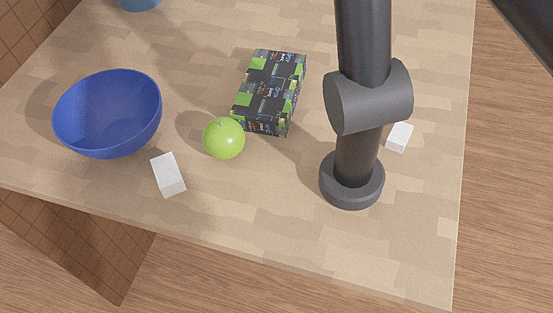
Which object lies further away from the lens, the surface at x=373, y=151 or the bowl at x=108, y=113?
the bowl at x=108, y=113
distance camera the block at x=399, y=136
665 millimeters
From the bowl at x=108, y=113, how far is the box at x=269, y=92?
292 millimeters
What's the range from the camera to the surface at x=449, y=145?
675 millimeters
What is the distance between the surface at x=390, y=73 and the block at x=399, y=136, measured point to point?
233 millimeters
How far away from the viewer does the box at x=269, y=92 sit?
708 millimeters
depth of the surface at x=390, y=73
451 millimeters
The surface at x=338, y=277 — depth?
563 millimeters
